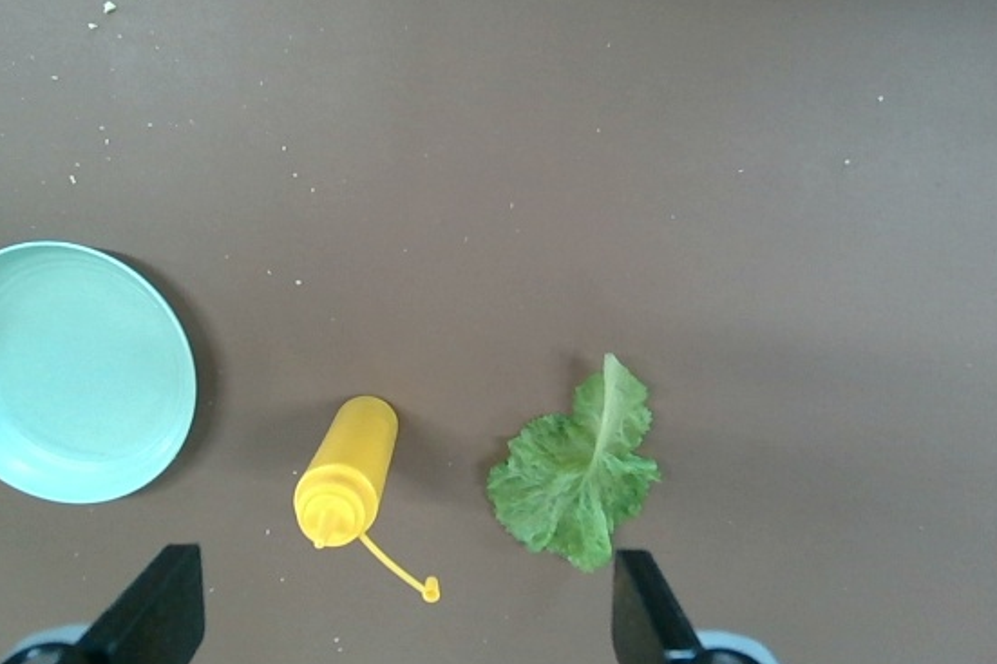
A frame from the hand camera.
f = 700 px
1. Is the gap between the fingertips and the yellow squeeze bottle smaller than 10 cm?
no
2. How far left or right should I steer the arm to line up with the lettuce (centimeters)? Answer in a sentence.
For the fingers to line up with the lettuce, the hand should shift 9.6 cm right.
3. Is the lettuce beyond where the jaws end up after a 70 cm advance along their pointing direction?
no
